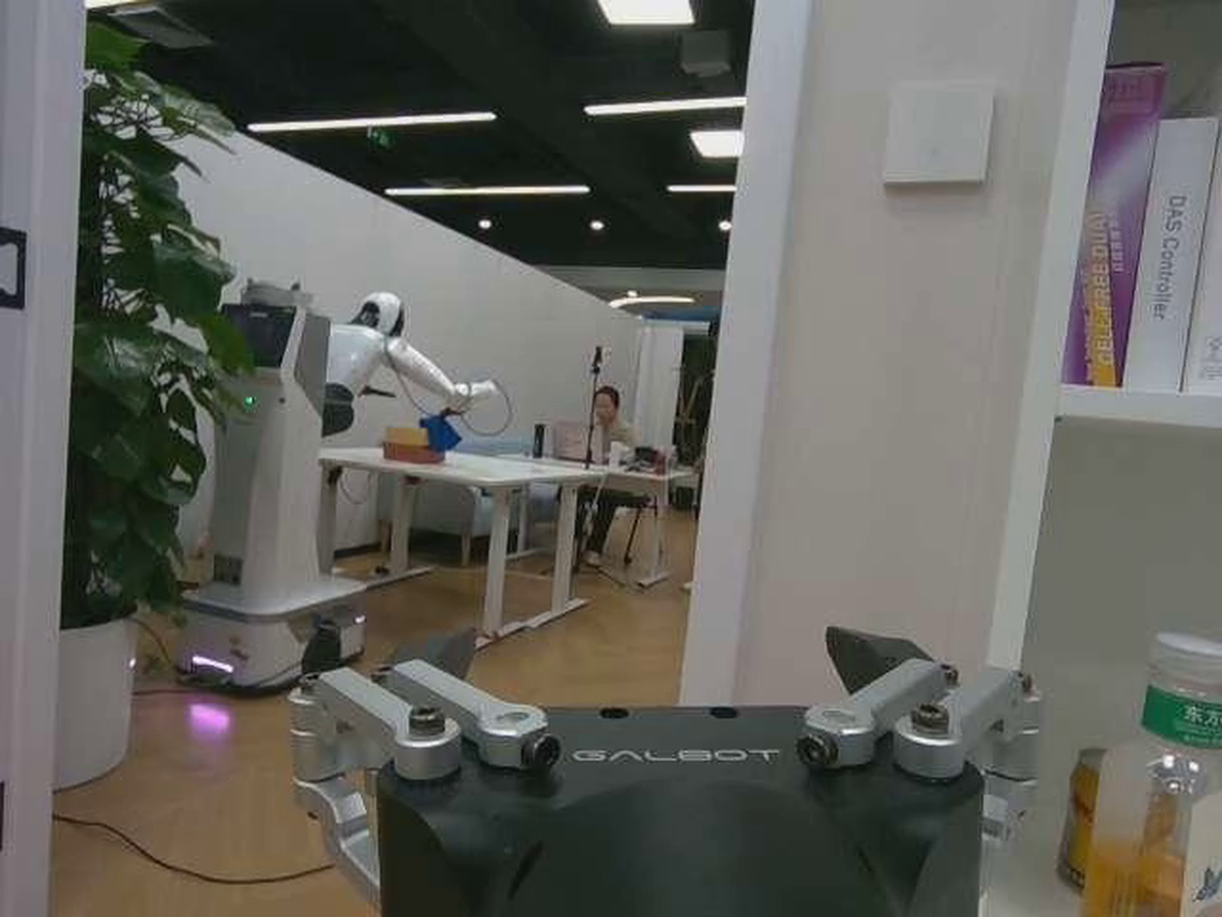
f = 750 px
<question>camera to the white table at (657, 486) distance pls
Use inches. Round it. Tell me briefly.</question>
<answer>That's 179 in.</answer>
